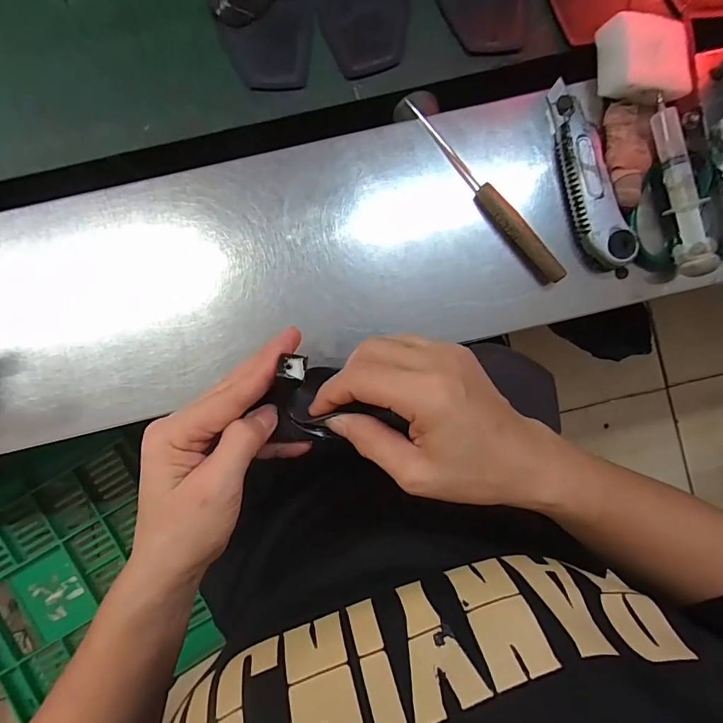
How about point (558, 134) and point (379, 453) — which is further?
point (558, 134)

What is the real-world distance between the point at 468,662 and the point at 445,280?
10.65 inches

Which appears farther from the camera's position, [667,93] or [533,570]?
[667,93]

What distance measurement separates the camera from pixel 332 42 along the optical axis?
1.272 ft

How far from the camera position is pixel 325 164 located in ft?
1.190

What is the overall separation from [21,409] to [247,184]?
0.878ft

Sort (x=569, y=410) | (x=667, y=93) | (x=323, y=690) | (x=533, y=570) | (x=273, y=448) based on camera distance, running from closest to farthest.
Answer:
(x=323, y=690), (x=533, y=570), (x=273, y=448), (x=667, y=93), (x=569, y=410)

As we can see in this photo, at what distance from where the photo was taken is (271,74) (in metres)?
0.388

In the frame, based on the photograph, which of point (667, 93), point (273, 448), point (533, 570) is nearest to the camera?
point (533, 570)

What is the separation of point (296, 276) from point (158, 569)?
9.22 inches

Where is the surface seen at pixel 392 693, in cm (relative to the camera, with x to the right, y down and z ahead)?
(1.3, 14.2, 18.4)

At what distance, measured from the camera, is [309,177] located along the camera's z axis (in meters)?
0.362

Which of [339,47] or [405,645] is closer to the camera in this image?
[405,645]

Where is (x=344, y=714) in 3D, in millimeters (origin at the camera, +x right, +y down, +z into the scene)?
(-7, 146, 179)

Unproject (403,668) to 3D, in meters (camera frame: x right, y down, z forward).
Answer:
(0.019, 0.136, 0.190)

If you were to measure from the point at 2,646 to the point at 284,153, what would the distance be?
724 mm

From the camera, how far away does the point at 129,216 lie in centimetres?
36.4

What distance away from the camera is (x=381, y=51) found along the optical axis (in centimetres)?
38.6

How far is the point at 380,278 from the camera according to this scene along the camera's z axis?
1.198 ft

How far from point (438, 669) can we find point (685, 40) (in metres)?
0.495

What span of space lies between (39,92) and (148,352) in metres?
0.264

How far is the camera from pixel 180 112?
15.24 inches

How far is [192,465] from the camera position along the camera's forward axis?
0.755 feet
